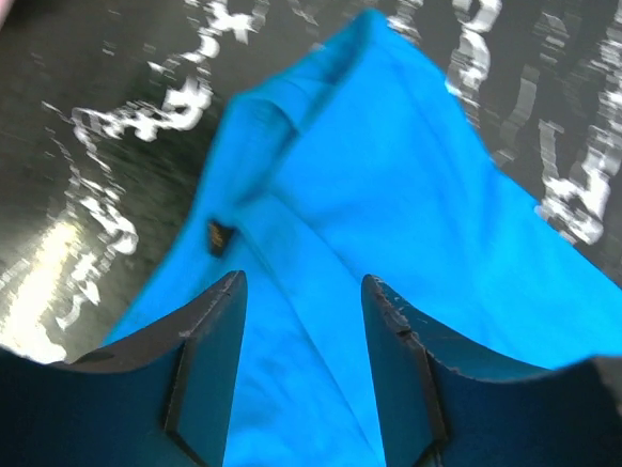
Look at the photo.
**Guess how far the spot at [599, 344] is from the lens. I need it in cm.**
30.0 cm.

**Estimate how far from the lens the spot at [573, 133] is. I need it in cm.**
29.2 cm.

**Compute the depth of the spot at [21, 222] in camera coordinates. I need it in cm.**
19.1 cm.

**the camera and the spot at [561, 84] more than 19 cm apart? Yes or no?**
Yes.

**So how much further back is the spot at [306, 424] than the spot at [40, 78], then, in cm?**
4.9 cm.

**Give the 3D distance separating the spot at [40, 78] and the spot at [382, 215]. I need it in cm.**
18.1 cm.

